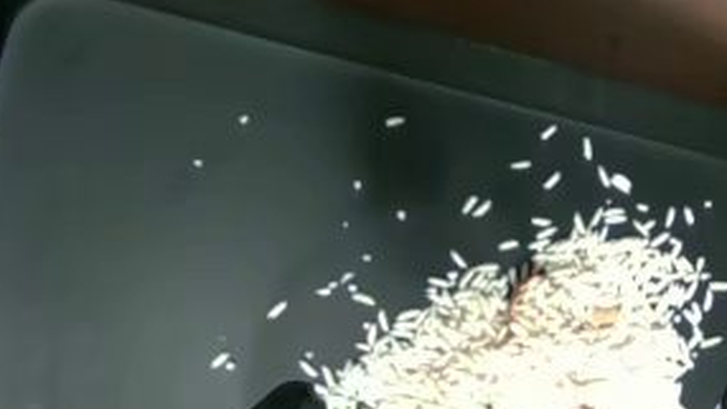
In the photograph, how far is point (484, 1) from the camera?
236 mm

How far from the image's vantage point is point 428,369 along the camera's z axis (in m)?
0.239

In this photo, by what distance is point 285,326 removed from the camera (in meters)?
0.240

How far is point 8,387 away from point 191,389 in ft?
0.150

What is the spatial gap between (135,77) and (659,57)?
0.150m

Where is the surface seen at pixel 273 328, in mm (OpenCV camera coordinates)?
(-23, 34, 240)

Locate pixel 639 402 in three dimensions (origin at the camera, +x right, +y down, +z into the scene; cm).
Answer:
(8.2, 5.9, 24.1)

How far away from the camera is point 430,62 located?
0.748 ft

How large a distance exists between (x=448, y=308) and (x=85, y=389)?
0.099 meters

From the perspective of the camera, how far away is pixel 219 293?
239 millimetres

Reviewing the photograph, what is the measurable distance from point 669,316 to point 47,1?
19.5 centimetres

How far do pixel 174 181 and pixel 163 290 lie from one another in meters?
0.030

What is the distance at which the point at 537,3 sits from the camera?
23.6 centimetres

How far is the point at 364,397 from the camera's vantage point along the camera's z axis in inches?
9.43

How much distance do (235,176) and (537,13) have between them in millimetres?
98

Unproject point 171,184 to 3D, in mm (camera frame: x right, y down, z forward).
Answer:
(-50, -6, 237)

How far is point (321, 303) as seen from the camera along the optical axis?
0.239m

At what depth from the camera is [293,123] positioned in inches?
9.29
